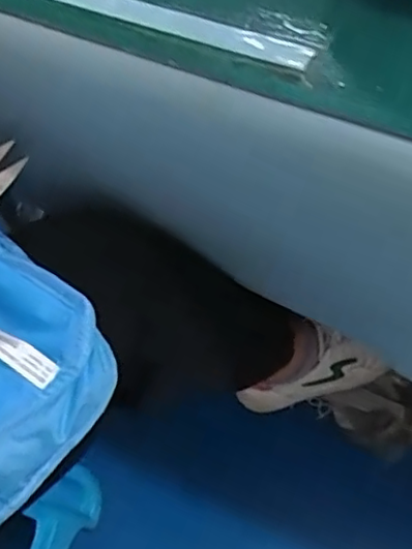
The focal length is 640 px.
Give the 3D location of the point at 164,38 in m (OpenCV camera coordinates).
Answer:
(-0.024, -0.138, 0.372)

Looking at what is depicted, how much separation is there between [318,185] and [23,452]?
0.750ft

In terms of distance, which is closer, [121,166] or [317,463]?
[121,166]

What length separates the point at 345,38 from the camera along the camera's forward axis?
1.207 ft

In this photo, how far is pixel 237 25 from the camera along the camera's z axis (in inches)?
14.58

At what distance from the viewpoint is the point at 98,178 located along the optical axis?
0.526 meters

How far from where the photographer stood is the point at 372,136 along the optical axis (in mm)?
332

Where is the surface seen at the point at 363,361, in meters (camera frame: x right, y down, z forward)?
(0.207, 0.113, 0.830)

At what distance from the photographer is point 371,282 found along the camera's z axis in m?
0.453

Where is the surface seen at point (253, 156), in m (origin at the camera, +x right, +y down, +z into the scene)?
(0.030, -0.075, 0.403)

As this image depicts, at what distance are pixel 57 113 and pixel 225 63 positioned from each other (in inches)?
6.70

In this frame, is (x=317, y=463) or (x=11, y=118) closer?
(x=11, y=118)

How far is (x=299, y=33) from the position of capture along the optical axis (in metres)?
0.359

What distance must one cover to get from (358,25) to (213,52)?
0.088 metres

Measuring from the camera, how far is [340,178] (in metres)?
0.376

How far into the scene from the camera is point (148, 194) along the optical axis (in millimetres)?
518

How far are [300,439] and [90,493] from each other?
0.311 meters

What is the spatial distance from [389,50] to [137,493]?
2.451 ft

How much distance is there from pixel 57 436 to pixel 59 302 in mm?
75

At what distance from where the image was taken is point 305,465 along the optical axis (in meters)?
0.935
